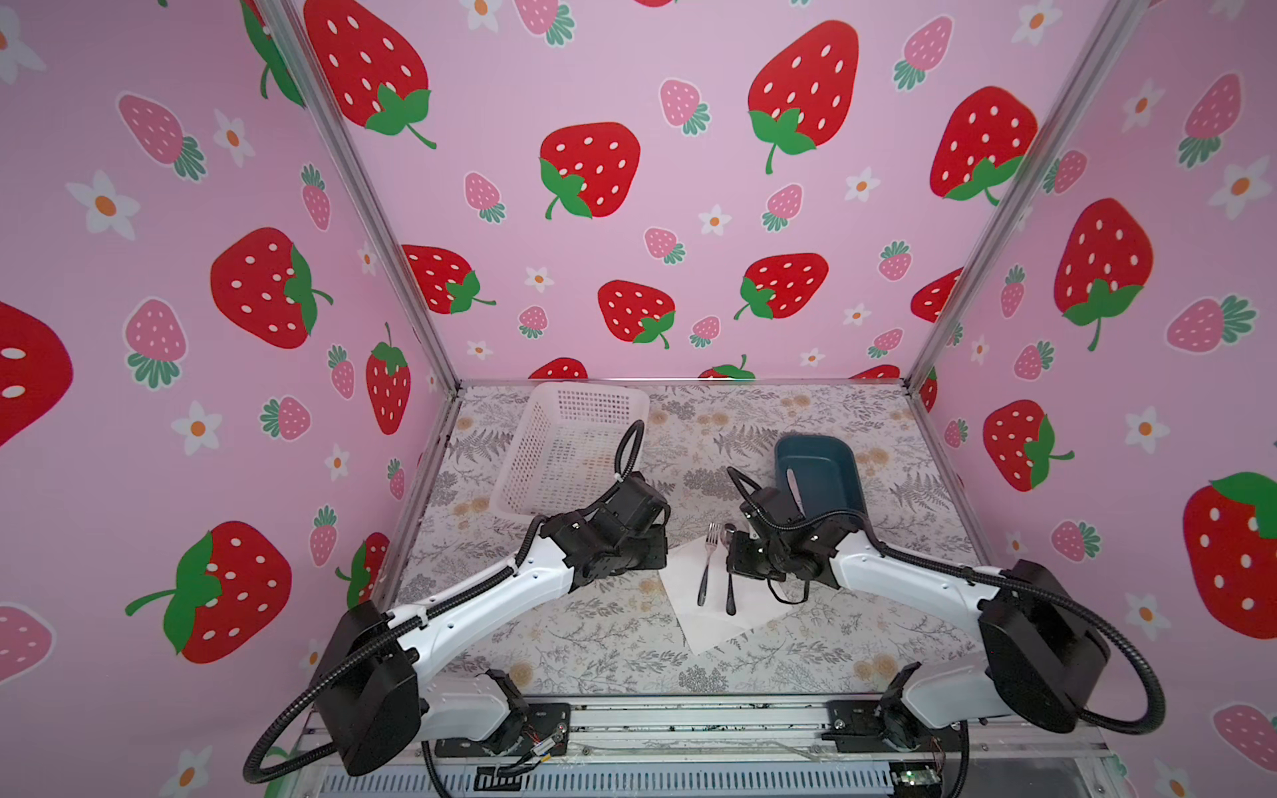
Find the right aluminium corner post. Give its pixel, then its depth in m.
(980, 288), 1.036 m
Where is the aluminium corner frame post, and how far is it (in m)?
(446, 348), 1.194 m
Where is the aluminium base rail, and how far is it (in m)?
(619, 746), 0.745 m
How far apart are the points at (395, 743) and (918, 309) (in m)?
1.22
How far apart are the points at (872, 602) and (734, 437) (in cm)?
44.6
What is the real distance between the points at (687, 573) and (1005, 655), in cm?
54.9
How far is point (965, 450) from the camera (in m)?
1.10
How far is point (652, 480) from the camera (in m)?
1.05
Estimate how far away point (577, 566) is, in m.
0.55
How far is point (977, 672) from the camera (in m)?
0.51
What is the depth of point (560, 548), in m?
0.55
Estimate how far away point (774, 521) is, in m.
0.68
